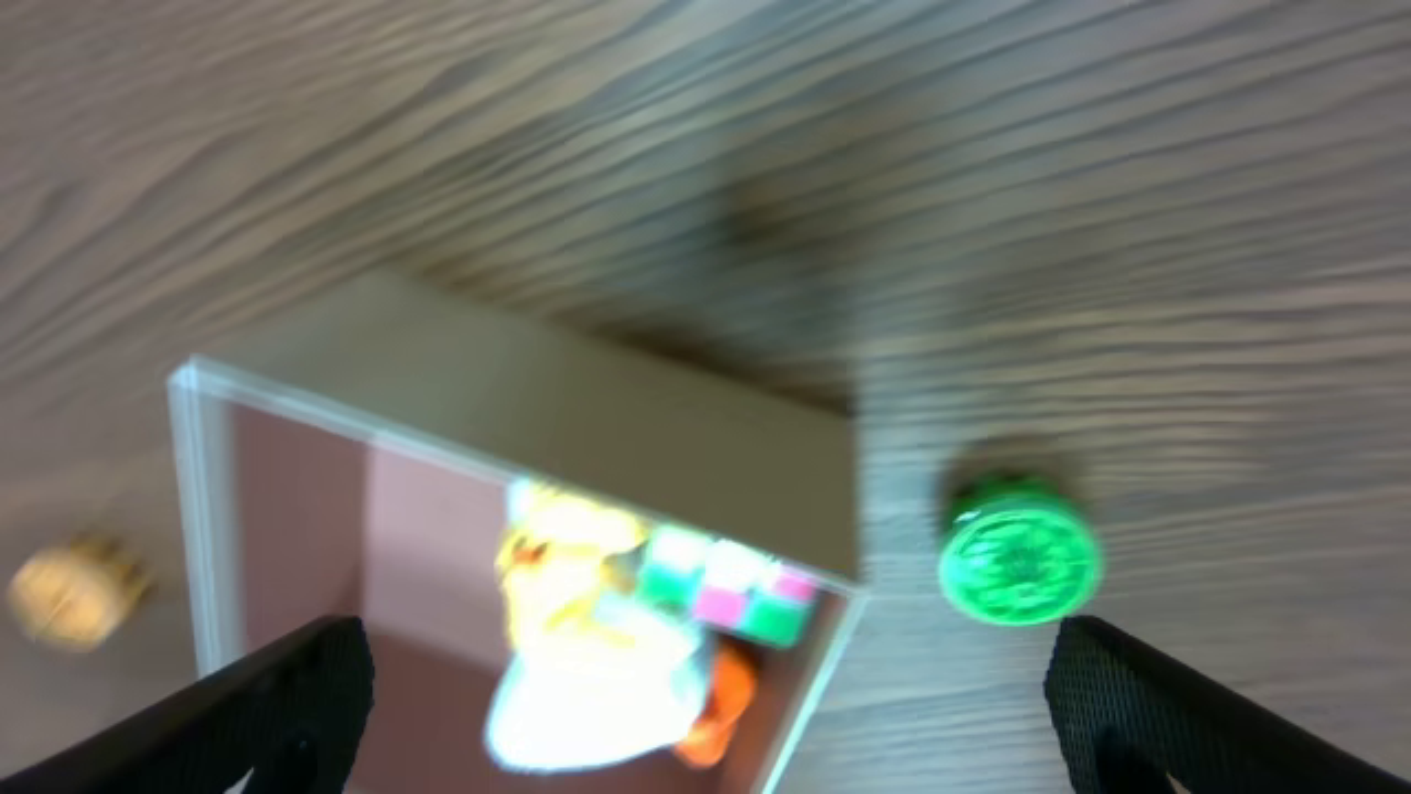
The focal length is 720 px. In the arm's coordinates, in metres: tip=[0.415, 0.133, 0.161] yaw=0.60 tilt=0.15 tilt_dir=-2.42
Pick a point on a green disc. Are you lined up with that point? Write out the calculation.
Green disc: at (1021, 554)
Spot straight below the gripper: (774, 288)
Offset right in the picture ≈ 0.090 m
Offset up in the picture ≈ -0.082 m
Picture right, in the arm's axes = (cos(yaw), sin(yaw)) = (cos(0.60), sin(0.60)) = (0.825, 0.565)
Picture up, in the arm's axes = (-sin(yaw), cos(yaw)) = (-0.565, 0.825)
Move = offset right × picture right + offset up × picture up = 0.090 × (0.825, 0.565) + (-0.082) × (-0.565, 0.825) = (0.121, -0.017) m
Target = tip + move = (0.415, 0.133) + (0.121, -0.017) = (0.536, 0.116) m
Length of the move = √(0.121² + (-0.017)²) = 0.122 m
Lined up (within 0.02 m)? 0.122 ≥ 0.02, so no
